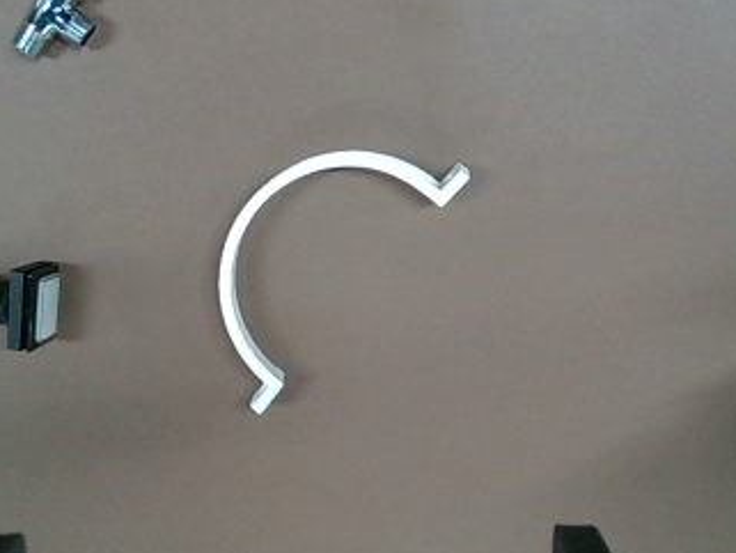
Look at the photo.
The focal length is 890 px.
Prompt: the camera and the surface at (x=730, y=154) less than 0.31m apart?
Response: no

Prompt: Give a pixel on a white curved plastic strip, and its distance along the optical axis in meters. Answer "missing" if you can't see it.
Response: (x=232, y=271), 0.55m

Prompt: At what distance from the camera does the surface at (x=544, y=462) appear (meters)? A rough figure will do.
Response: about 0.59m

